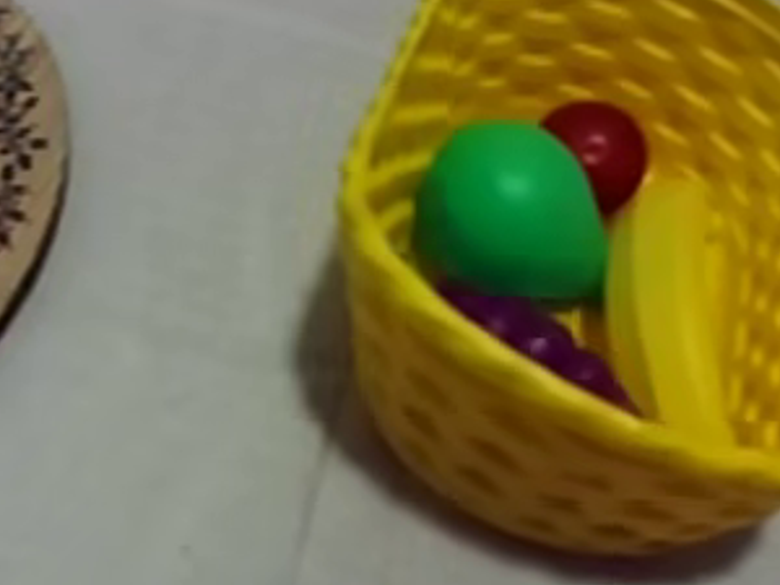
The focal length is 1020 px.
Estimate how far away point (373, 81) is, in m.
0.412
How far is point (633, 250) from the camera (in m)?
0.356
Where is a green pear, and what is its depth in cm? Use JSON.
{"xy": [505, 211], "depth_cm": 32.6}
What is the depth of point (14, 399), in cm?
31.7
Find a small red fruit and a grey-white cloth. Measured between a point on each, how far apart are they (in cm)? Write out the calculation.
Small red fruit: pixel (596, 152), depth ~ 36.7 cm
Grey-white cloth: pixel (100, 521), depth ~ 30.4 cm
Gap across the image ~ 21.6 cm
Depth gap = 36.7 - 30.4 = 6.3 cm
Straight-line distance = sqrt(gap across the image**2 + depth gap**2) = sqrt(21.6**2 + 6.3**2) = 22.5 cm
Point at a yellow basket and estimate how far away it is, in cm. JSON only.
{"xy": [542, 456], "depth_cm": 26.2}
